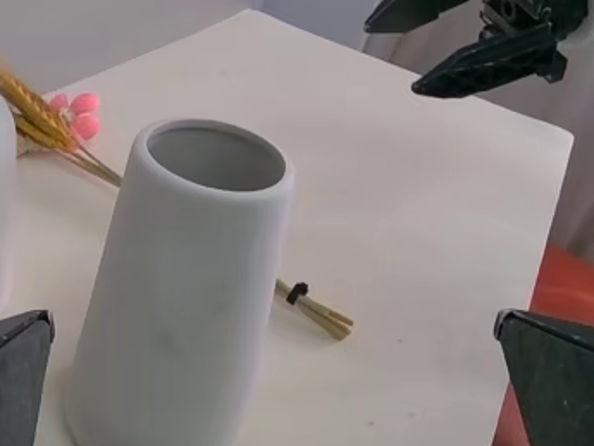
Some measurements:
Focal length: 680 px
The z-distance from the camera to the spot at (539, 390) is 9.5 cm.
The estimated distance from the spot at (539, 390) to the spot at (21, 283) is 29.8 cm.
The spot at (171, 334) lies at roughly 22.5 cm from the camera.
The camera is separated from the spot at (40, 174) by 42.0 cm.
Of the spot at (104, 166) and the spot at (195, 443), nearest the camera position is the spot at (195, 443).
Measured point to point, the spot at (40, 174) and the spot at (104, 166) are 4.2 cm apart.
The camera depth at the spot at (49, 169) is 42.8 cm.
